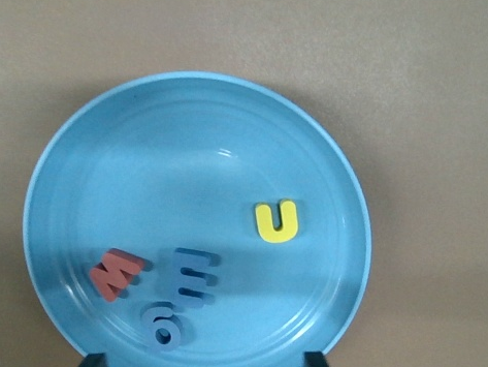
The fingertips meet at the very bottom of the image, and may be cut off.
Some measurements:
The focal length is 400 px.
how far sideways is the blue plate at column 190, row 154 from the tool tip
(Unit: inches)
left 0.5 in

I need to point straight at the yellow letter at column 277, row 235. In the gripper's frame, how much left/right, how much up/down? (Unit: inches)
right 1.5 in, up 1.6 in

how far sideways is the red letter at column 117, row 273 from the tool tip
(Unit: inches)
left 2.4 in

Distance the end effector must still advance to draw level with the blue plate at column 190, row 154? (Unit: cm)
approx. 7.9 cm

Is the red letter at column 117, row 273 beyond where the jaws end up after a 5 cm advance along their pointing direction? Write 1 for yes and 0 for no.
1

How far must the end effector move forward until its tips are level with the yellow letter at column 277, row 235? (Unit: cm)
approx. 7.5 cm

